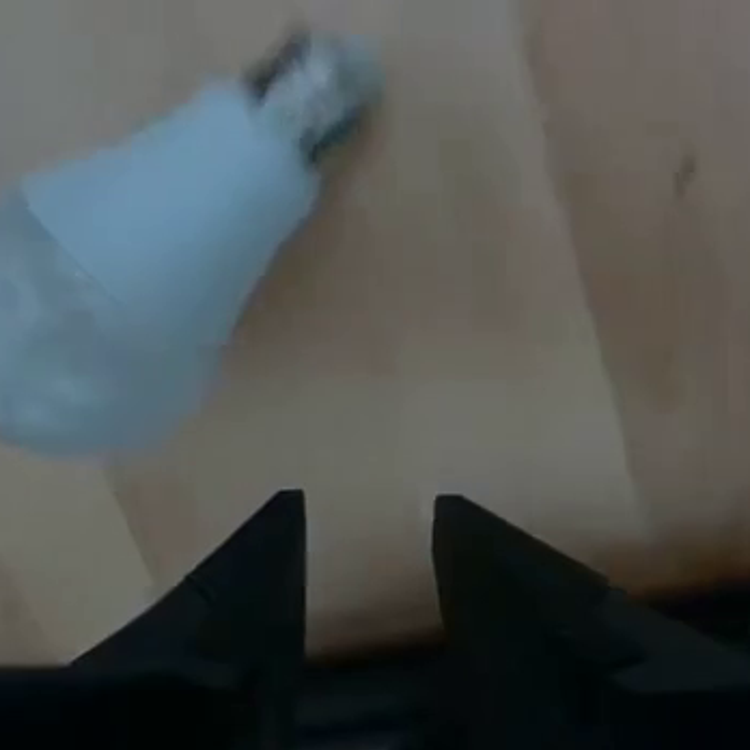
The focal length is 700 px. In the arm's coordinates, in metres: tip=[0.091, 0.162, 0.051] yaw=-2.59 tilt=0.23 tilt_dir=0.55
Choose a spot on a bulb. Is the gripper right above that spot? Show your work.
Bulb: pixel (91, 279)
Going straight down, the gripper lands at: (408, 370)
Offset right in the image ≈ -0.054 m
Offset up in the image ≈ 0.030 m
Image right, in the arm's axes = (cos(yaw), sin(yaw)) = (cos(-2.59), sin(-2.59)) = (-0.852, -0.524)
Image up, in the arm's axes = (-sin(yaw), cos(yaw)) = (0.524, -0.852)
Move = offset right · image right + offset up · image up = -0.054 · (-0.852, -0.524) + 0.030 · (0.524, -0.852) = (0.062, 0.003) m
Target = tip + move = (0.091, 0.162) + (0.062, 0.003) = (0.153, 0.165) m
Length of the move = √(0.062² + 0.003²) = 0.062 m
Lined up (within 0.02 m)? 0.062 ≥ 0.02, so no
